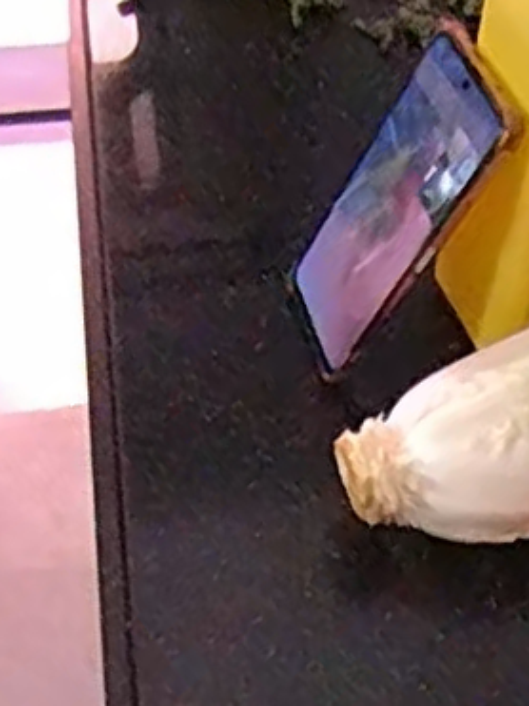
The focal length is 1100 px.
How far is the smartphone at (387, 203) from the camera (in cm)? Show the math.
Edges: (483, 71), (314, 348)
Real span across the view ~ 14.8 cm
Span in pixels = sqrt((483 - 314)**2 + (348 - 71)**2) = 324 px
Distance from the camera = focal length * real span / span in pixels = 1100 * 14.8 / 324 = 50.2 cm
